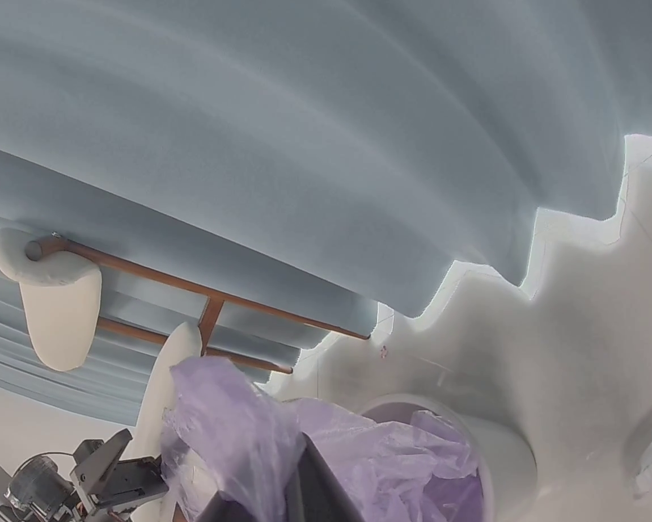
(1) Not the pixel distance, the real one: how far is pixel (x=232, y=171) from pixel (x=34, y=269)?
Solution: Approximately 29.8 cm.
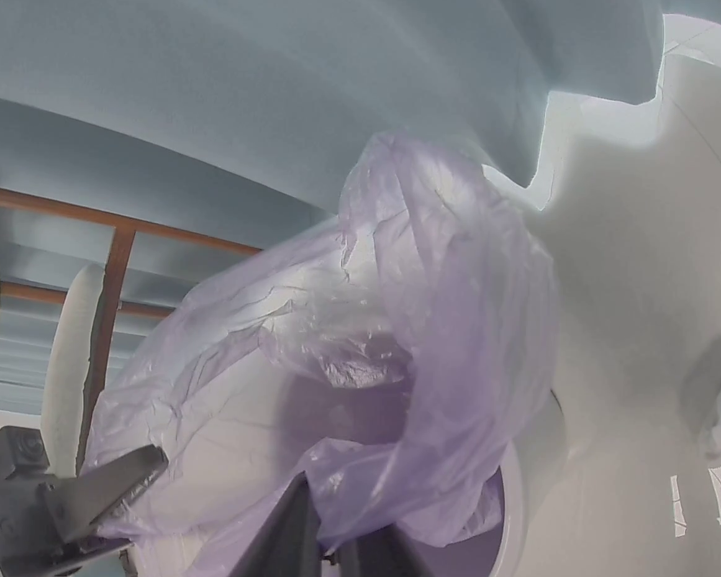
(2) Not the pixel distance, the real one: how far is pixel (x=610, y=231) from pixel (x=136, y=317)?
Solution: Approximately 85.3 cm.
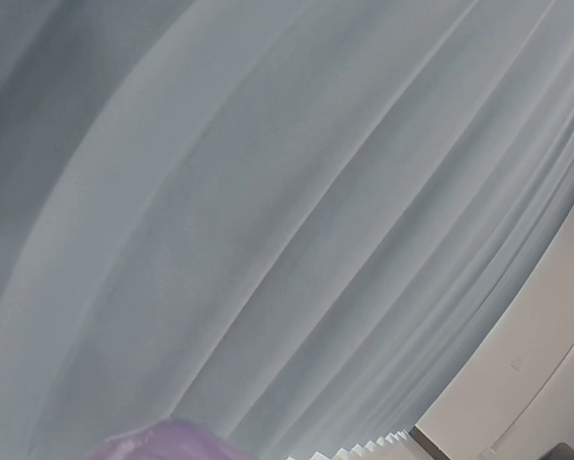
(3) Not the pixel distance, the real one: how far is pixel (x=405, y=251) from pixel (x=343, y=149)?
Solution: Approximately 34.1 cm.
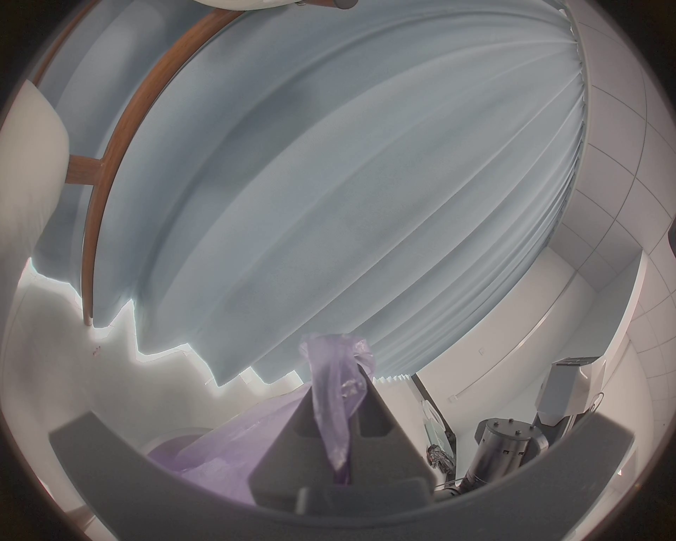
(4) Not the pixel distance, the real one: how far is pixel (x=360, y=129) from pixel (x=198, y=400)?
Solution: Approximately 68.2 cm.
